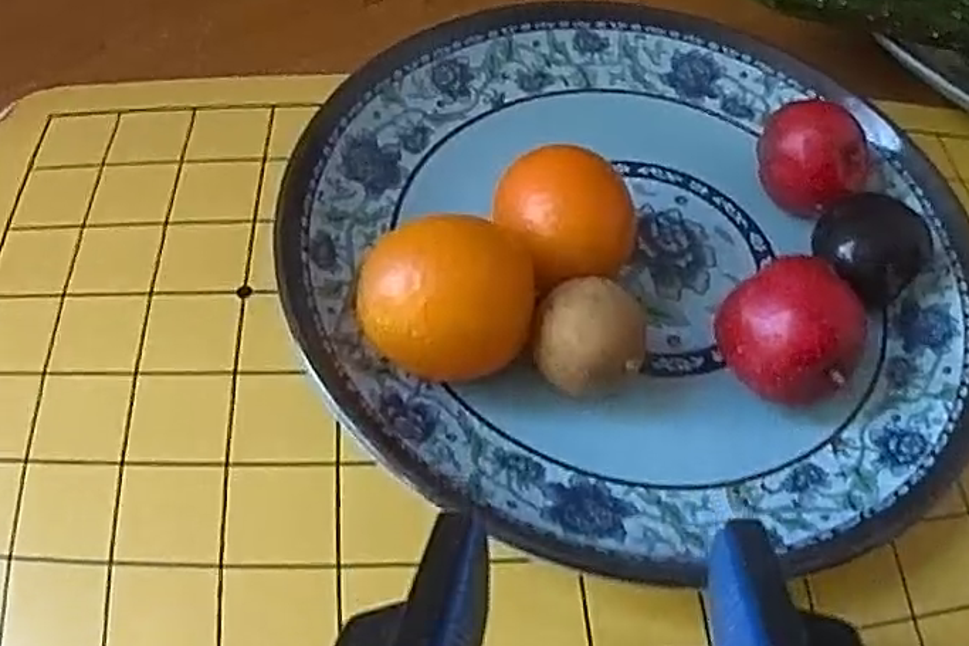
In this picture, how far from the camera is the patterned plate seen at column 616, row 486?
That's 16.9 centimetres.
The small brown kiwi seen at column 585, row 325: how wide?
Maybe 2.2 centimetres.
